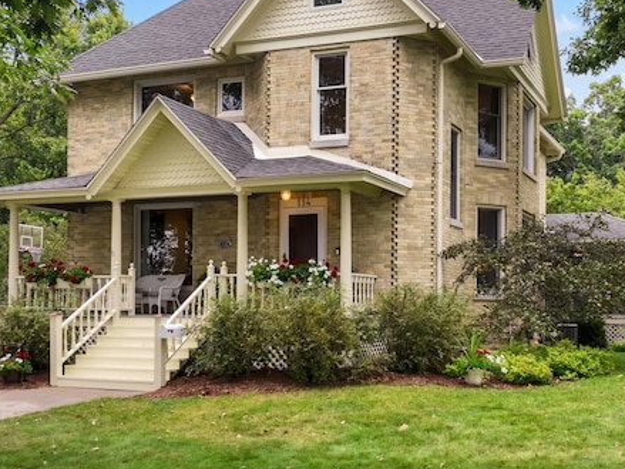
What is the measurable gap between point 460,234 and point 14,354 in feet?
30.2

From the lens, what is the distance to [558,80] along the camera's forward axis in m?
20.6

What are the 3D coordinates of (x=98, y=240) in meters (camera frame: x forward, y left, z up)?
(17.80, 4.95, -0.13)

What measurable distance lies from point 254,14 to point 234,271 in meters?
5.45

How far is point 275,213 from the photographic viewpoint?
15.9 m

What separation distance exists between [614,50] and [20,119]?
30.4m

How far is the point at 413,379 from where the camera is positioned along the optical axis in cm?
1183

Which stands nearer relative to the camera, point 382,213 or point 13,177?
point 382,213

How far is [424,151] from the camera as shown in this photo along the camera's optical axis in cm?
1518

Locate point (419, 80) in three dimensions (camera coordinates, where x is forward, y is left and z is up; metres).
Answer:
(15.19, -2.18, 3.14)

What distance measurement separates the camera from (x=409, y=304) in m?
12.5

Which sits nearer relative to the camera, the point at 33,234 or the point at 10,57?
the point at 10,57

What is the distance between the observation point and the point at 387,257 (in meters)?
14.9

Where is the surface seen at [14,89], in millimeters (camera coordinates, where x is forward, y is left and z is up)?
(31563, 12142, 5948)

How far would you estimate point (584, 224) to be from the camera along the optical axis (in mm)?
25021

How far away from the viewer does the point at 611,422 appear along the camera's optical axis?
8329 mm

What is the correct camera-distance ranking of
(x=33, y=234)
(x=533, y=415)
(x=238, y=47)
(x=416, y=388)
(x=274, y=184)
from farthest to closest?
(x=33, y=234) → (x=238, y=47) → (x=274, y=184) → (x=416, y=388) → (x=533, y=415)

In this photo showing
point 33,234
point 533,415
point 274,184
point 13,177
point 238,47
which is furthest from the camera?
point 13,177

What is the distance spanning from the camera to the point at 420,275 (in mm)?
14965

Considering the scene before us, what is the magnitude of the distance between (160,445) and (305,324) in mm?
3892

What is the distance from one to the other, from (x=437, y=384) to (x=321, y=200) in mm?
5341

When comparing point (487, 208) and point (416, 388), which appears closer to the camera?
point (416, 388)

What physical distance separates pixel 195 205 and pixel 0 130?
67.6 feet
